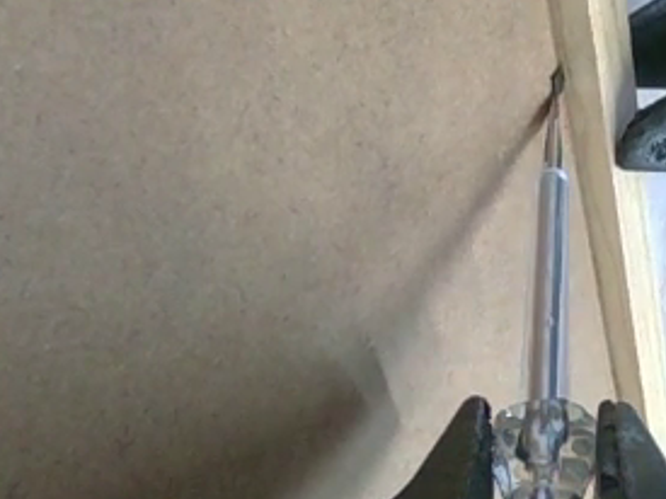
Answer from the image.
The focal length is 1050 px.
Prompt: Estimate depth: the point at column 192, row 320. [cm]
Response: 11.6

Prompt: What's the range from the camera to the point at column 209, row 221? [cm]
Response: 11.6

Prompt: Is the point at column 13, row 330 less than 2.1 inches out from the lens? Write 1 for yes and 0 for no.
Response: 0

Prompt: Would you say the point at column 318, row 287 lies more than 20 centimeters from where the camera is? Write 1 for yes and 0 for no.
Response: 0

